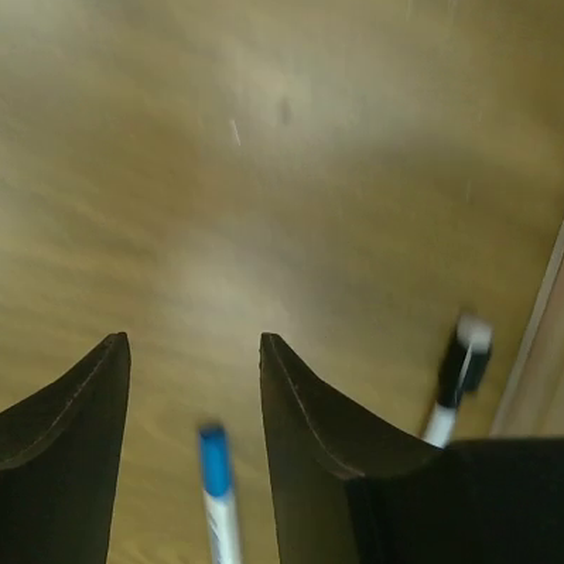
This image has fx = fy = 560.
fingertip advance needed to reach the black-capped pen at x=458, y=369	0.035 meters
the black-capped pen at x=458, y=369 left-right offset relative to the gripper	0.107 meters right
L/R offset from the jaws to the blue-capped pen at x=219, y=525	0.008 meters right
lens-to-blue-capped pen at x=219, y=525 distance	0.250 meters
